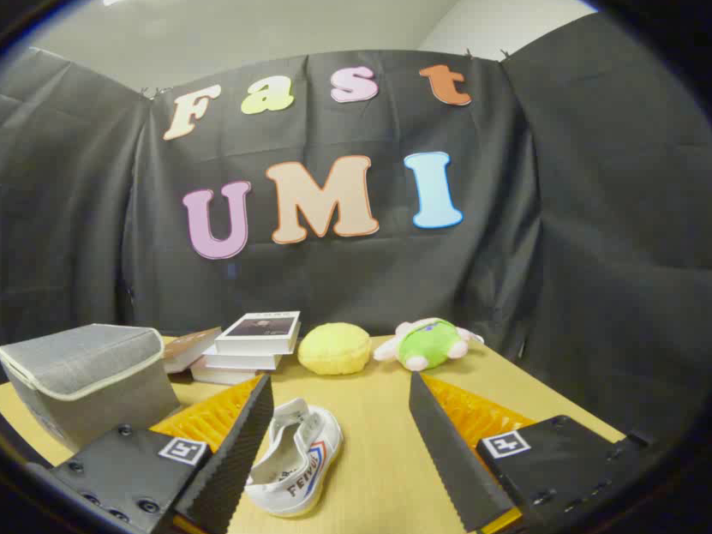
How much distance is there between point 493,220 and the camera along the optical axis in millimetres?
921

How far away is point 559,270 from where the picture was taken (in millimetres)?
794

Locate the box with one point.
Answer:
(85, 379)

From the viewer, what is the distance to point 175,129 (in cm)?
107.0

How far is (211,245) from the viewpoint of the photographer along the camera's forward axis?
1073 mm

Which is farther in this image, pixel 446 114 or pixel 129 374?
pixel 446 114

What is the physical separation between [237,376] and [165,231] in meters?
0.919

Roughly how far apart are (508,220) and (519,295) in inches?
12.23

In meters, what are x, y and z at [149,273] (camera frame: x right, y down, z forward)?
(-0.939, 0.033, 1.033)

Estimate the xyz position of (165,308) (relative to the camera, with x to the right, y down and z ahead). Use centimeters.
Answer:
(-84.9, 21.0, 104.1)

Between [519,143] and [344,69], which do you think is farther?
[344,69]

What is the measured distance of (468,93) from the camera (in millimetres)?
925

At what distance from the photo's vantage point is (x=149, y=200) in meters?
1.028

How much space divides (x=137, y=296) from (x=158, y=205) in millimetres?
491

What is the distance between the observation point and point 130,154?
39.05 inches

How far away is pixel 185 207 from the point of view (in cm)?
107.5

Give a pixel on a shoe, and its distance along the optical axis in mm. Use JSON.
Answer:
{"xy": [295, 460], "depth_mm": 236}

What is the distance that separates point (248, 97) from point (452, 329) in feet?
4.560
